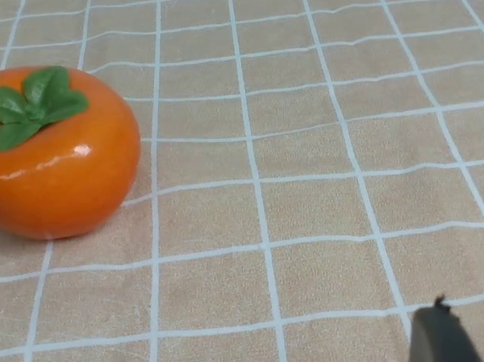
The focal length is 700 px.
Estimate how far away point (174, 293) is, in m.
0.29
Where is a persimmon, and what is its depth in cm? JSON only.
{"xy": [40, 160], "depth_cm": 28.1}
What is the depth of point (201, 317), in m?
0.28
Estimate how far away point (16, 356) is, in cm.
27.2
